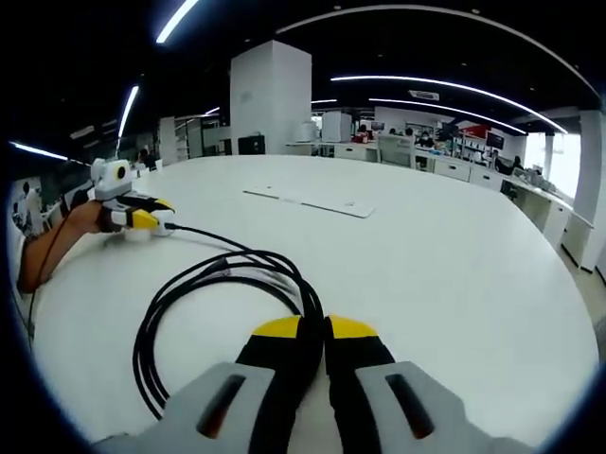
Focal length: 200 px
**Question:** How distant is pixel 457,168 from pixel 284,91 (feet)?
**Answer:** The vector from pixel 284,91 to pixel 457,168 has a length of 8.8 ft.

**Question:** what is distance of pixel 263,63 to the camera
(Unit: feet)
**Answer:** The photo places pixel 263,63 at a depth of 7.3 ft.

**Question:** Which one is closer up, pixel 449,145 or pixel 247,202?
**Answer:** Looking at pixel 449,145 and pixel 247,202, what sits nearer the lens is pixel 247,202.

